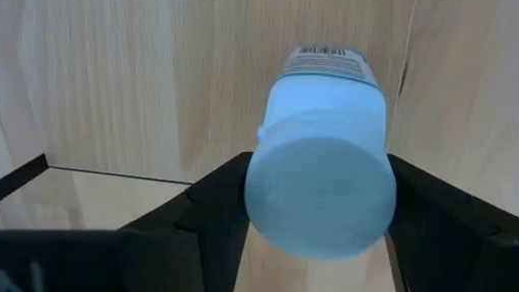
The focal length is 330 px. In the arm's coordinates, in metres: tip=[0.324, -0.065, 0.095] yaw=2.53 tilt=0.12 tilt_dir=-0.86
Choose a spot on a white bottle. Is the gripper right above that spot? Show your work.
White bottle: at (321, 166)
Where the gripper would land: (317, 170)
Offset right in the image ~ 0.001 m
Offset up in the image ~ 0.016 m
Image right, in the arm's axes = (cos(yaw), sin(yaw)) = (cos(2.53), sin(2.53)) = (-0.819, 0.574)
Image up, in the arm's axes = (-sin(yaw), cos(yaw)) = (-0.574, -0.819)
Move = offset right * image right + offset up * image up = 0.001 * (-0.819, 0.574) + 0.016 * (-0.574, -0.819) = (-0.010, -0.013) m
Goal = tip + move = (0.324, -0.065) + (-0.010, -0.013) = (0.314, -0.078) m
Length of the move = sqrt((-0.010)**2 + (-0.013)**2) = 0.016 m
Lined up (within 0.02 m)? 0.016 < 0.02, so yes
